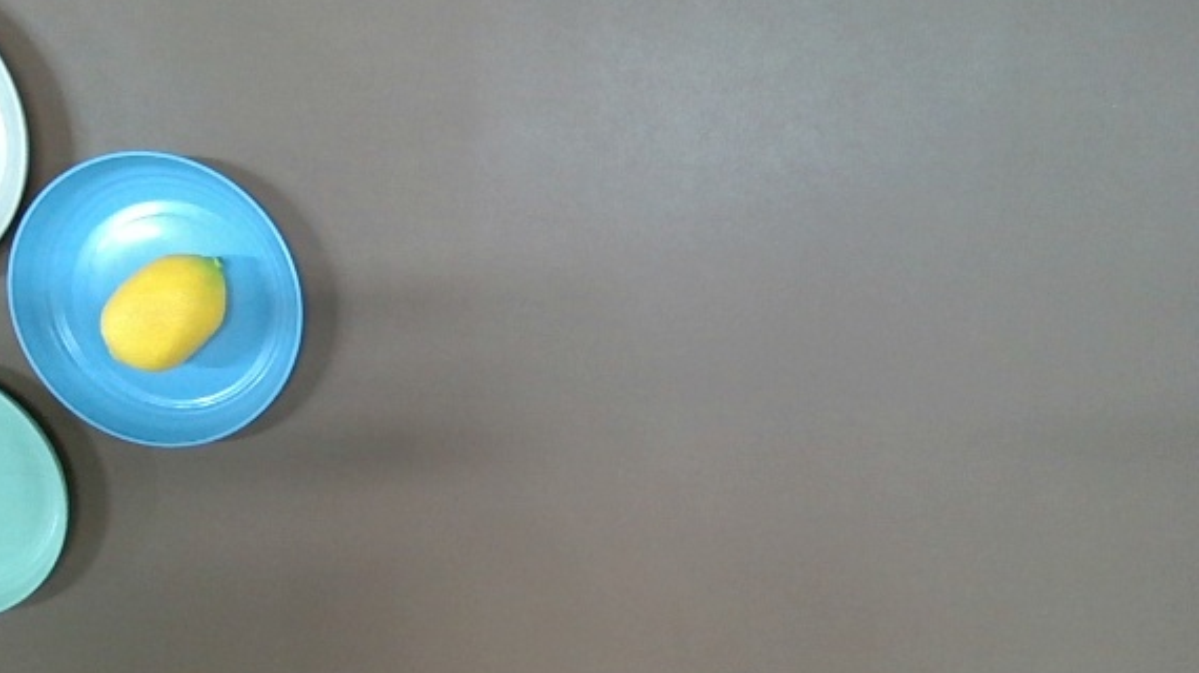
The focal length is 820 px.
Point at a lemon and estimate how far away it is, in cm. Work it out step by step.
Pixel: (163, 314)
Opposite edges: (113, 356), (219, 266)
Size in pixels = sqrt((219 - 113)^2 + (356 - 266)^2) = 139 px
Real size ≈ 8.7 cm
Depth = focal length * real size / size in pixels = 820 * 8.7 / 139 = 51.3 cm
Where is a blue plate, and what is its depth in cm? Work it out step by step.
Pixel: (127, 209)
Opposite edges: (9, 298), (301, 298)
Size in pixels = 301 - 9 = 292 px
Real size ≈ 19.7 cm
Depth = focal length * real size / size in pixels = 820 * 19.7 / 292 = 55.3 cm
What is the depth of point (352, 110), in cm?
53.8
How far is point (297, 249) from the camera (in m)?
0.561
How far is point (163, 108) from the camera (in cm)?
54.1
